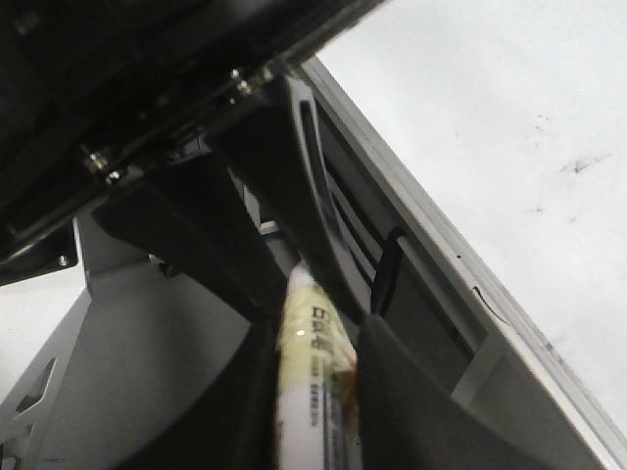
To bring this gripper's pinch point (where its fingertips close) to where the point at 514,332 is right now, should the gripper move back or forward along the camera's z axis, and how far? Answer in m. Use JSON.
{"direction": "forward", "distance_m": 0.172}

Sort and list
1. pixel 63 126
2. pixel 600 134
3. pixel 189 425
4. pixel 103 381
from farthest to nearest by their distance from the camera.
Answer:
pixel 103 381, pixel 600 134, pixel 63 126, pixel 189 425

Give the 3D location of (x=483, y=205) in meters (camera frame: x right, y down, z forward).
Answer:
(0.114, -0.013, 0.330)

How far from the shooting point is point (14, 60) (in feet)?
0.345

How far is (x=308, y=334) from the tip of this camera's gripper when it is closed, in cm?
1.4

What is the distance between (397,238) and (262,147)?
40.0 centimetres

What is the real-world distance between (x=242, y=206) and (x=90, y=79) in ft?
0.184

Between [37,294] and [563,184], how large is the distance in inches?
16.50

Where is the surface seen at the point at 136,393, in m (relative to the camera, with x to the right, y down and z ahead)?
(-0.416, 0.388, 1.113)

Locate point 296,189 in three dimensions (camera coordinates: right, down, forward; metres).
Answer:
(-0.005, -0.009, 0.122)

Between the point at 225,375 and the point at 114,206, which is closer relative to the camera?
the point at 225,375

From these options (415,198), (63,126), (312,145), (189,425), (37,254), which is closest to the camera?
(189,425)

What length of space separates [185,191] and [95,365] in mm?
1201

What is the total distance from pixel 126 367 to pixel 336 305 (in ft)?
3.817

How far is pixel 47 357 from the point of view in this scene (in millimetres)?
416

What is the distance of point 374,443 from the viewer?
0.088 meters

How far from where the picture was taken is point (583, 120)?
30.8cm

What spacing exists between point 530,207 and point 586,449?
142 millimetres

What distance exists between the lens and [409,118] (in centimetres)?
39.2

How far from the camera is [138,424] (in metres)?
1.061

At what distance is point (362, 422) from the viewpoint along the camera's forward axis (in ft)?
0.326

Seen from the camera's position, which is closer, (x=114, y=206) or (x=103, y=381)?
(x=114, y=206)

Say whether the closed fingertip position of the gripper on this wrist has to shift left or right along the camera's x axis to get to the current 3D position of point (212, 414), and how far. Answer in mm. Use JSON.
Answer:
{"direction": "left", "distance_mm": 17}

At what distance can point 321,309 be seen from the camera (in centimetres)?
11.6

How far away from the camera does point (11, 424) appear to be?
1.369ft

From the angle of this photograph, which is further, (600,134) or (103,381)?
(103,381)

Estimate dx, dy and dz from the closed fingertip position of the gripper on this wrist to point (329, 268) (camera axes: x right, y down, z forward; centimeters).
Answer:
(0.3, -2.0, 1.1)
